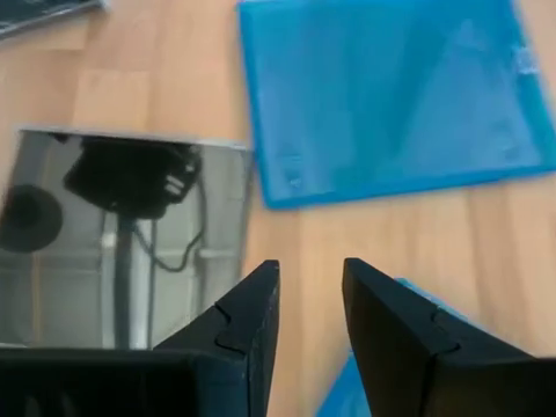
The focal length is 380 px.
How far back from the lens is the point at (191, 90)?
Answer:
0.234 m
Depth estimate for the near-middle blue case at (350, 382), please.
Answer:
0.184 m
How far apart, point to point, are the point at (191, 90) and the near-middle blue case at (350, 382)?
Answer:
0.190 m
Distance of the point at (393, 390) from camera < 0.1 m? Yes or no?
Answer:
yes
